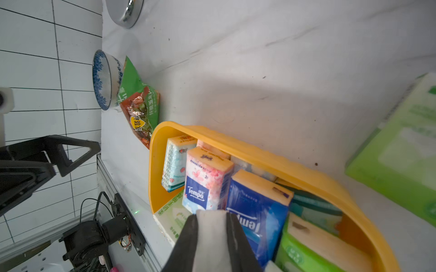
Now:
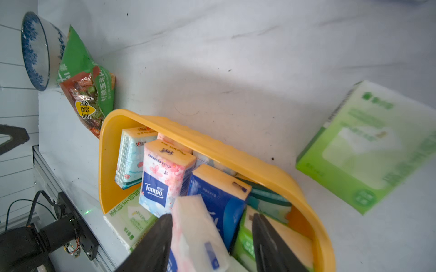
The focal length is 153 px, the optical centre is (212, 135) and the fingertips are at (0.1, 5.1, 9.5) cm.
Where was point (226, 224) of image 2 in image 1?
[269, 230]
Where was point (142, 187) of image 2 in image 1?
[185, 190]
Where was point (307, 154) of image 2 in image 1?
[358, 159]
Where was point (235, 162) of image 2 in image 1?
[275, 167]
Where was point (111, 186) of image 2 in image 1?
[158, 188]
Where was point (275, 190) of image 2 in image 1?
[322, 196]
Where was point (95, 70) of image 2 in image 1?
[145, 89]
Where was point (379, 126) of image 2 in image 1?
out of view
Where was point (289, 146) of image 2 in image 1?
[335, 150]
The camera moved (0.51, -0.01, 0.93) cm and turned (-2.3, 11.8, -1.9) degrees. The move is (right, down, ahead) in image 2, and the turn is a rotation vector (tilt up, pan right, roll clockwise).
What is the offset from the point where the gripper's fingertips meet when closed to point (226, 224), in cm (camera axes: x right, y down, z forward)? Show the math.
In image 1: (269, 230)
Lens distortion: small
With the camera's turn undone = (269, 230) rotated by (2.3, -11.8, 1.9) degrees = (232, 218)
Parallax in x = 232 - 226 = 6 px, too small to triangulate
Depth by eye: about 12.2 cm
Right of the camera: about 1.1 cm
Down from the camera: about 6.6 cm
From the fingertips = (right, down, depth) - fingertips = (1.1, 6.6, 12.2) - (0.1, 5.1, 9.5) = (1.0, 1.5, 2.7) cm
Between the fingers? no
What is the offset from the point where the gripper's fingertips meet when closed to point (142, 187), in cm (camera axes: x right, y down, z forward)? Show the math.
In image 1: (185, 190)
Lens distortion: small
With the camera's turn undone = (185, 190) rotated by (2.3, -11.8, 1.9) degrees = (150, 185)
Parallax in x = 150 - 142 = 8 px, too small to triangulate
Depth by eye: about 16.5 cm
Right of the camera: about -7.6 cm
Down from the camera: about 5.2 cm
From the fingertips = (right, down, depth) - fingertips = (-7.6, 5.2, 16.5) - (0.1, 5.1, 9.5) = (-7.7, 0.1, 7.0) cm
Between the fingers? no
